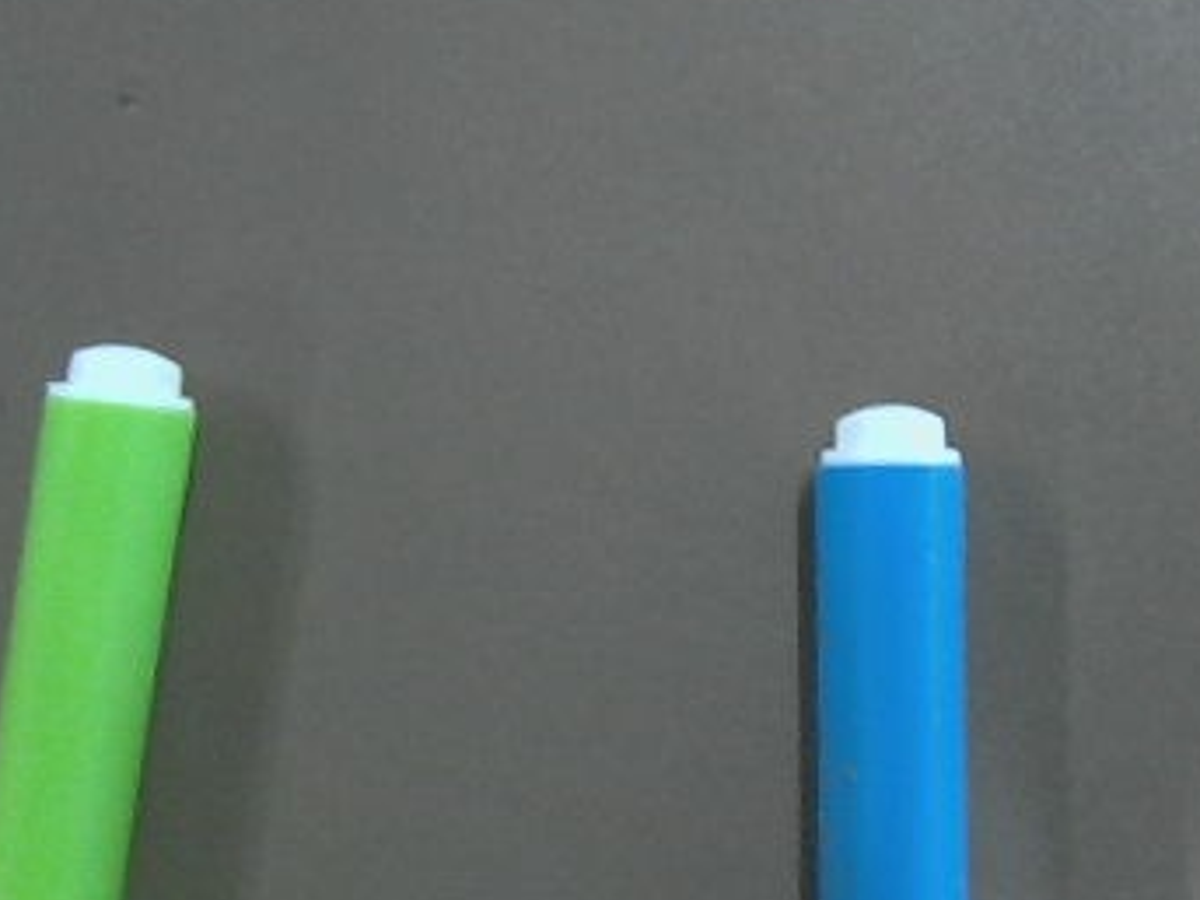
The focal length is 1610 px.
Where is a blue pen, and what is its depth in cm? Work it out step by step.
Position in the image: (890, 481)
Edges: (821, 793), (964, 792)
Size in pixels = √((964 − 821)² + (793 − 792)²) = 143 px
Actual size ≈ 1.5 cm
Depth = focal length × actual size ÷ size in pixels = 1610 × 1.5 ÷ 143 = 16.9 cm
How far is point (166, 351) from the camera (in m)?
0.185
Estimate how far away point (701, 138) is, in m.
0.186
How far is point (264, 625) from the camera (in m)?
0.181
